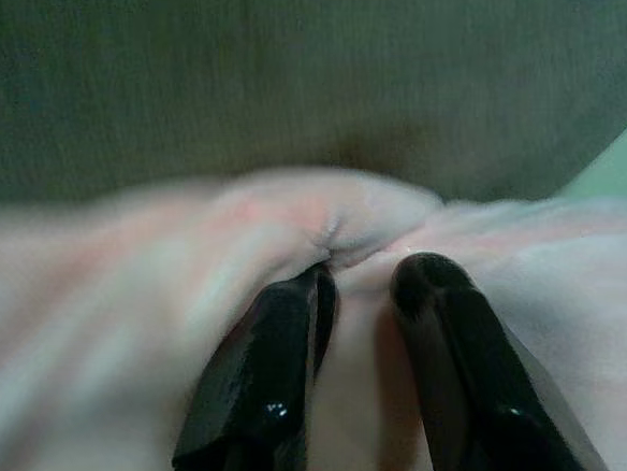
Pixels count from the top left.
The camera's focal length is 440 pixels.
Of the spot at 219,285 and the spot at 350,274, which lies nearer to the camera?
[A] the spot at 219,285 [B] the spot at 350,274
[A]
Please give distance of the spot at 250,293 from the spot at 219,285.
0.2 inches
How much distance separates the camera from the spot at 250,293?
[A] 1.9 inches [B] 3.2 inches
[B]
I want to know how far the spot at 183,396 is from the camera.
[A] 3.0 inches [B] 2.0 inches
[A]
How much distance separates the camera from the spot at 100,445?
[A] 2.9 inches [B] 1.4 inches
[A]
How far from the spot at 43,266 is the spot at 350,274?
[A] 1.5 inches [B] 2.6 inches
[B]
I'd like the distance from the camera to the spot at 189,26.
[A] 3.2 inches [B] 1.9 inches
[A]
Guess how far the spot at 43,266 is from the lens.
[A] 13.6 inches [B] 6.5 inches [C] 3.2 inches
[C]
